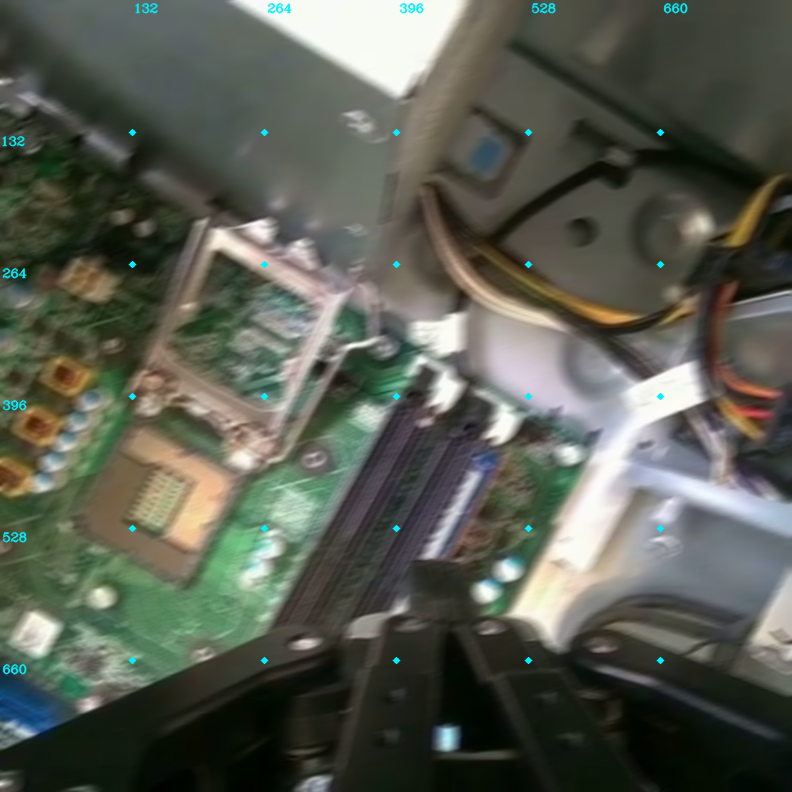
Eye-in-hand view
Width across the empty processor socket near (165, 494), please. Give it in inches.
1.6 inches
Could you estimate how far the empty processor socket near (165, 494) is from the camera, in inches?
8.4 inches
